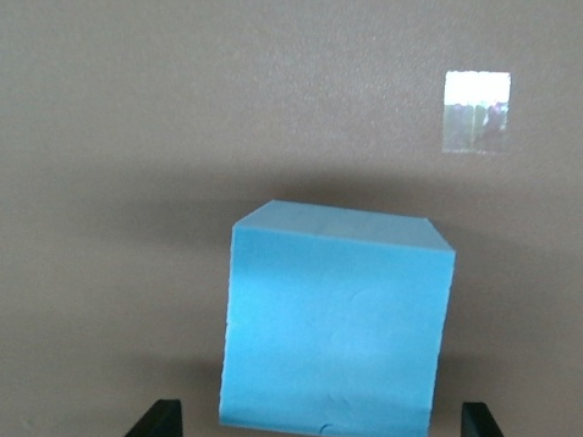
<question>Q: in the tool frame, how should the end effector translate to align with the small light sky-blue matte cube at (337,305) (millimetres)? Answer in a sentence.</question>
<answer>Lining the jaws up with the small light sky-blue matte cube at (337,305) requires a translation of 6 millimeters to the right and 45 millimeters up.</answer>
